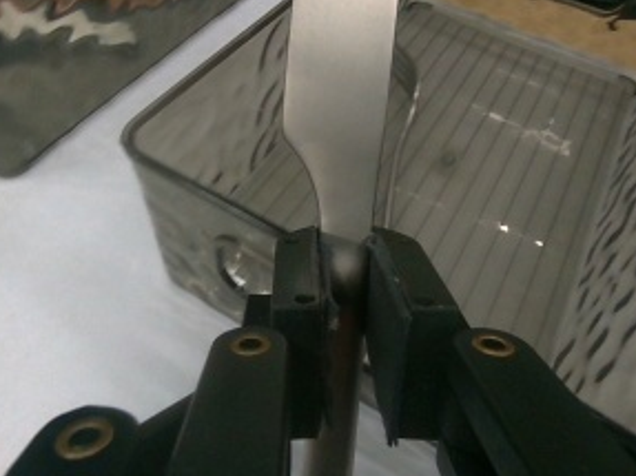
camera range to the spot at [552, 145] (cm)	26.1
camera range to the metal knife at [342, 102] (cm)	9.8
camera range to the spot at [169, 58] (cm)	26.6
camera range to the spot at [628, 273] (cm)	16.7
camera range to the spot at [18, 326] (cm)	17.4
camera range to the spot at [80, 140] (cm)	22.7
